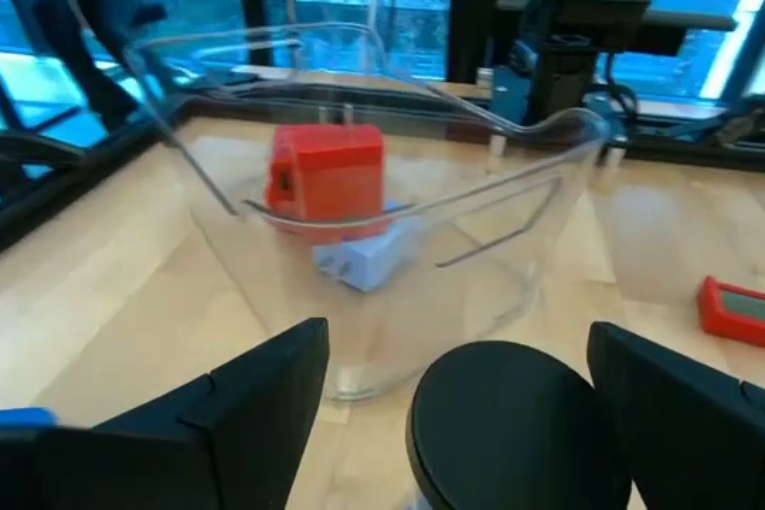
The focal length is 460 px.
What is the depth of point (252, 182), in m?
0.368
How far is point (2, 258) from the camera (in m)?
0.280
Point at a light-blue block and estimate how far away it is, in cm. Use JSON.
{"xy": [360, 258], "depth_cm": 25.9}
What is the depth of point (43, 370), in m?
0.218
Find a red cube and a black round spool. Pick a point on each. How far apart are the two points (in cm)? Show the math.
Red cube: pixel (327, 173), depth ≈ 23.2 cm
Black round spool: pixel (502, 417), depth ≈ 9.5 cm
Offset across the image ≈ 9.8 cm
Depth offset = 23.2 − 9.5 = 13.7 cm
Total distance = √(offset across the image² + depth offset²) = √(9.8² + 13.7²) = 16.8 cm
